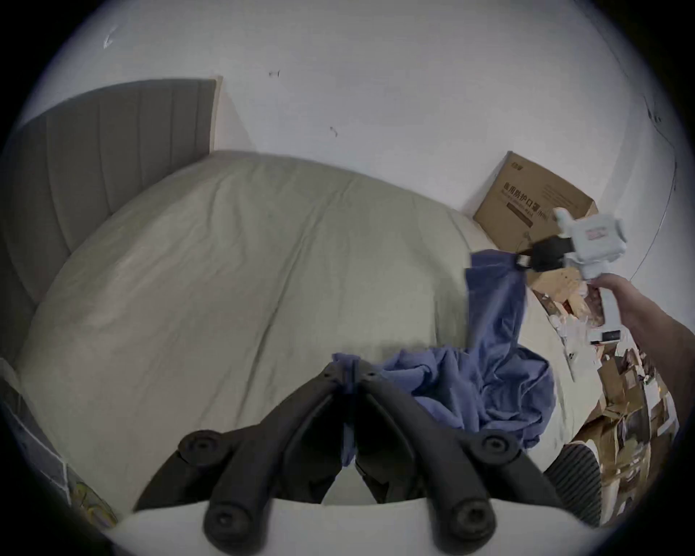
the camera and point [271, 269] more than 60 cm apart? Reply YES or NO.
NO
Farther one, point [471, 128] or point [504, 313]?
Point [471, 128]
Camera distance of point [234, 331]?
~22.7 cm
For my depth test, please say which of point [393, 323] and point [304, 141] is the farther object.
Point [304, 141]
Point [365, 150] — depth?
~84.3 cm
Not the pixel distance, the real one: how far is point [504, 313] from point [304, 141]?
~98.0 cm
